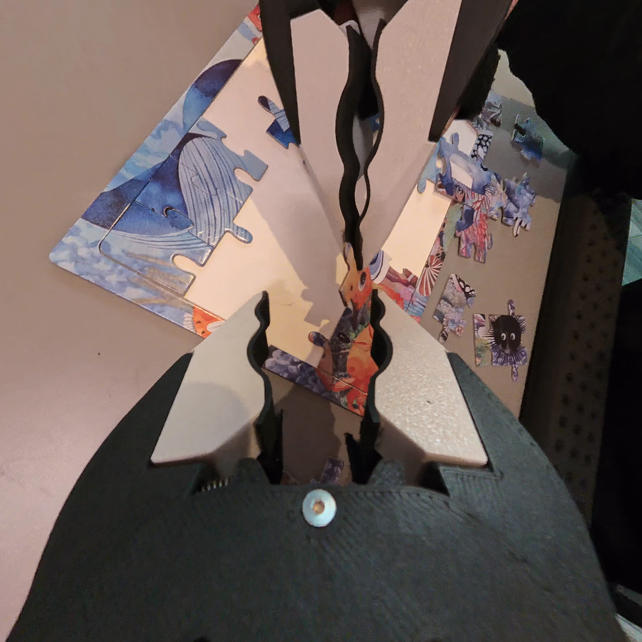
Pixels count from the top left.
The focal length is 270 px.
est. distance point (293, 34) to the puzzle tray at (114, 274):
0.14 meters.
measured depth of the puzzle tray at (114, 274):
0.14 meters.
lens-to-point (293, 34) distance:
0.11 meters.
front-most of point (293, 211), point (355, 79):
Point (355, 79).
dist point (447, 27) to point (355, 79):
0.03 meters.
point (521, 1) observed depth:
0.19 meters.
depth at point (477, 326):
0.24 meters.
